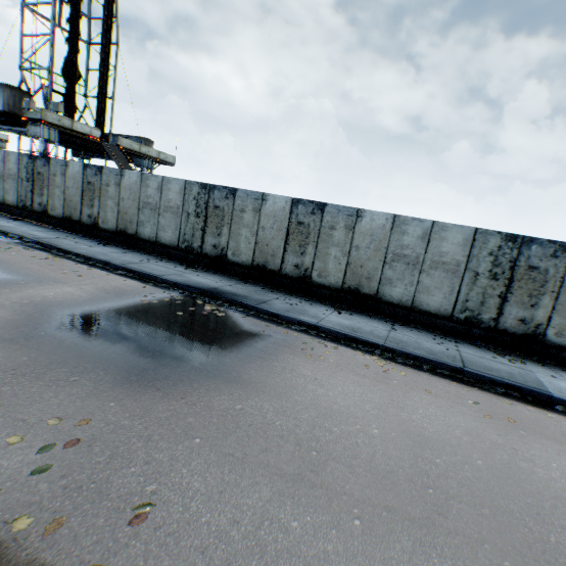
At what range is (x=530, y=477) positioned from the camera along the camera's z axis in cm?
428

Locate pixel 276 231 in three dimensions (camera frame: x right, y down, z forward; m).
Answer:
(-0.22, -1.93, 12.32)

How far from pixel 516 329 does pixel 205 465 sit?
384 inches

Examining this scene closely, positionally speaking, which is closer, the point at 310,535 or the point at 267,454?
the point at 310,535

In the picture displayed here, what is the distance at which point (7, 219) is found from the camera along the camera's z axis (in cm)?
1732

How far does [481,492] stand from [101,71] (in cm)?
3813

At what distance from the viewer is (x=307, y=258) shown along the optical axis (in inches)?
469

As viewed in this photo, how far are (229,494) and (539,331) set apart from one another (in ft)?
32.8

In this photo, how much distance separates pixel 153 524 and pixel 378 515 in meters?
2.17

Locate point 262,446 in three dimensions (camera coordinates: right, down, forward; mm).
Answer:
(-250, 2030, 4045)

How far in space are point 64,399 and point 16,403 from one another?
0.48 metres

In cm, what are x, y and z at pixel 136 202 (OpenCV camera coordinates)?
(-653, -359, 1501)

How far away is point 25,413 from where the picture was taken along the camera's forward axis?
3.97m

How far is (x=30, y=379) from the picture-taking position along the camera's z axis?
464cm

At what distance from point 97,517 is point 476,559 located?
3472 millimetres

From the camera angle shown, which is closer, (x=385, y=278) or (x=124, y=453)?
(x=124, y=453)

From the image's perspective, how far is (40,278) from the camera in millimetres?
9204

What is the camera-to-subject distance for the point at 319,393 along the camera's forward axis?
557 centimetres

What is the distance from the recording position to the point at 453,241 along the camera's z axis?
989 cm

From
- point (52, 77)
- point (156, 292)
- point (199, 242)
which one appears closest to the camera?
point (156, 292)

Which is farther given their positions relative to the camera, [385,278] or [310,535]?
[385,278]

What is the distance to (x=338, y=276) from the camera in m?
11.5

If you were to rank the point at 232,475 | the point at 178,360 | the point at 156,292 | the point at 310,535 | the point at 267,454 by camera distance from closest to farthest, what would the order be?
the point at 310,535 < the point at 232,475 < the point at 267,454 < the point at 178,360 < the point at 156,292
